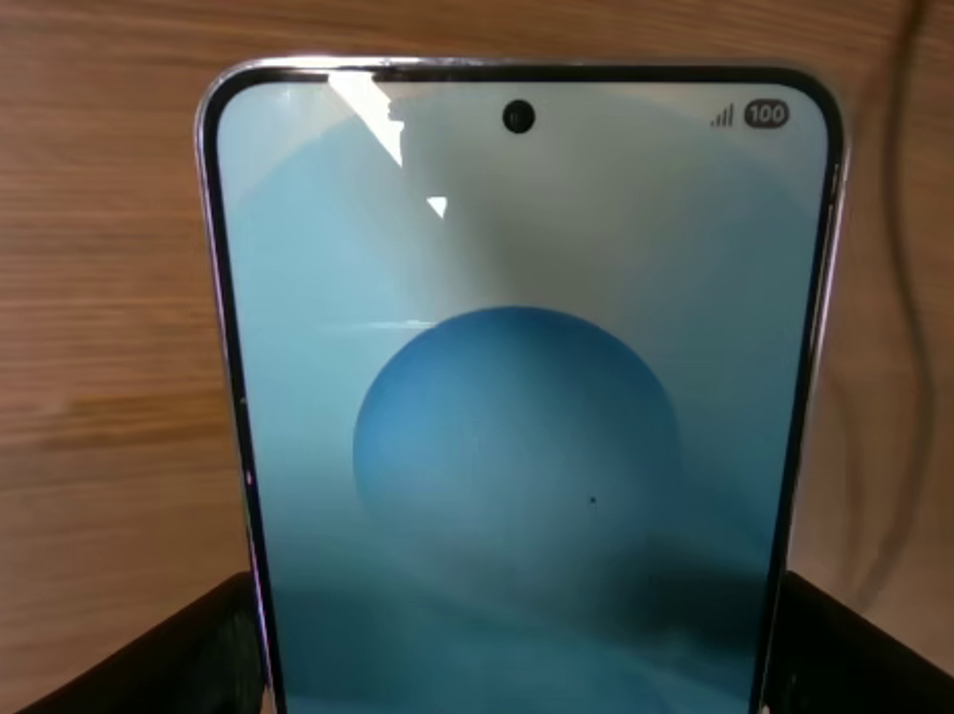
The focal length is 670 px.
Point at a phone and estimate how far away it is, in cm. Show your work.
Position in the image: (524, 239)
Opposite edges: (234, 398), (807, 398)
Span in pixels = 807 − 234 = 573 px
Actual span ≈ 7.0 cm
Distance = focal length × actual span ÷ span in pixels = 670 × 7.0 ÷ 573 = 8.2 cm
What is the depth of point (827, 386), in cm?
28.5
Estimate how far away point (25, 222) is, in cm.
16.9
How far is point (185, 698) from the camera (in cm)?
7.2
